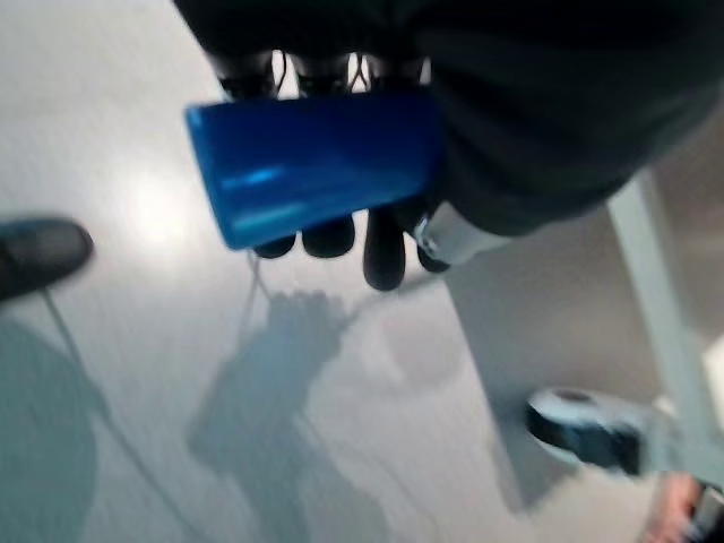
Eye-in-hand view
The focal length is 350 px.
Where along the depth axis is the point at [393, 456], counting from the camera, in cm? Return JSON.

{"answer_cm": 41.4}

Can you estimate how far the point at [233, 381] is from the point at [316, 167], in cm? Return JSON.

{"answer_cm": 32.6}

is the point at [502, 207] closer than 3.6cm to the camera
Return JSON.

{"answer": false}

